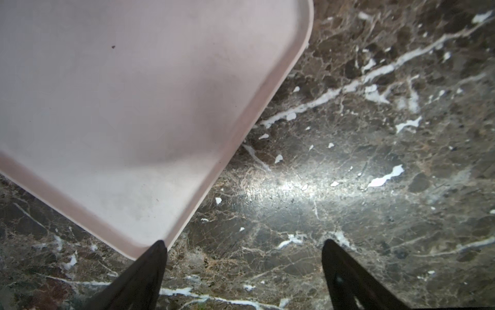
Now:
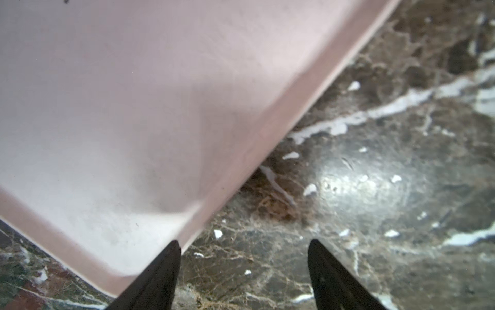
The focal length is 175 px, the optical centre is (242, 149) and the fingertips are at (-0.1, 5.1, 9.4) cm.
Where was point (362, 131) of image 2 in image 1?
[305, 116]
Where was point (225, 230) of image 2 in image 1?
[223, 196]
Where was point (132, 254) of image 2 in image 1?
[152, 226]
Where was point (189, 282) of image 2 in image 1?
[197, 245]
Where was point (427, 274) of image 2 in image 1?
[362, 211]
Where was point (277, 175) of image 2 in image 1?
[256, 151]
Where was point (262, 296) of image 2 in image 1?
[254, 248]
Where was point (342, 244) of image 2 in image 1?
[305, 196]
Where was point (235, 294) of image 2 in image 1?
[234, 249]
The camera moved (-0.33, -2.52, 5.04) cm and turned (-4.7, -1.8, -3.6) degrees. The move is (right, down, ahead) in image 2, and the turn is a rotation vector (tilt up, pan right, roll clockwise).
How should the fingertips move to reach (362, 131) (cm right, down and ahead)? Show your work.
Match in image 1: (305, 116)
Lens distortion: small
Without the rotation = (305, 116) rotated by (4.7, 1.8, 3.6) degrees = (315, 105)
Shift in x = 315 − 362 = -47 px
Pixels from centre = 315 − 242 = 73 px
Depth = (focal length × move right − pixels from centre × move ahead) ÷ shift = (175 × (-0.33) − 73 × 5.04) ÷ (-47) = (-57.75 − 367.92) ÷ (-47) = -425.67 ÷ (-47) = 9.1 cm
Right of the camera = (x − centre x) × depth ÷ focal length = (362 − 242) × 9.1 ÷ 175 = 6.2 cm
Down from the camera = (y − centre y) × depth ÷ focal length = (131 − 149) × 9.1 ÷ 175 = -0.9 cm
From the fingertips = (right, down, depth) − fingertips = (6.2, -0.9, 9.1) − (-0.1, 5.1, 9.4) = (6.3, -6.0, -0.3) cm
Is that point where the fingertips would close? no
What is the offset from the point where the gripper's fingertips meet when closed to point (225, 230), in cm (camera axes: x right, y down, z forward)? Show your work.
Match in image 1: (223, 196)
Lens distortion: small
Without the rotation = (223, 196) rotated by (4.7, 1.8, 3.6) degrees = (226, 180)
Shift in y = 180 − 230 = -50 px
Pixels from centre = 180 − 149 = 31 px
Depth = (focal length × move down − pixels from centre × move ahead) ÷ shift = (175 × (-2.52) − 31 × 5.04) ÷ (-50) = (-441 − 156.24) ÷ (-50) = -597.24 ÷ (-50) = 11.9 cm
Right of the camera ≈ -1.2 cm
Down from the camera ≈ 5.1 cm
From the fingertips = (right, down, depth) − fingertips = (-1.2, 5.1, 11.9) − (-0.1, 5.1, 9.4) = (-1.1, 0.0, 2.5) cm
Is that point where the fingertips would close? no
